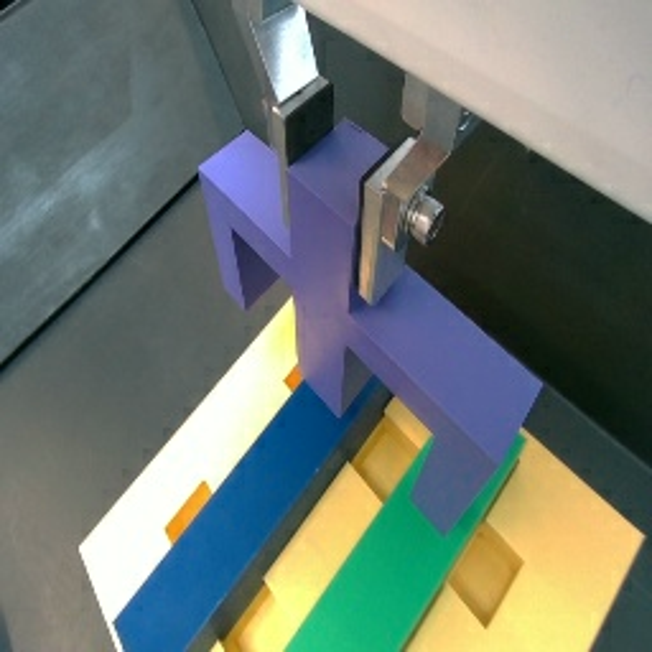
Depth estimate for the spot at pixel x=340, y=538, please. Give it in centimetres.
22.4 centimetres
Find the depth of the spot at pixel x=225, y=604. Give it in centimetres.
20.3 centimetres
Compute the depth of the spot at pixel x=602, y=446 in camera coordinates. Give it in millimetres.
266 millimetres
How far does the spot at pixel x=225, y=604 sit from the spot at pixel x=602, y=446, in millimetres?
252 millimetres
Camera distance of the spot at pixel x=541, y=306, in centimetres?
27.4 centimetres
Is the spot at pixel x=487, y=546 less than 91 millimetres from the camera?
No
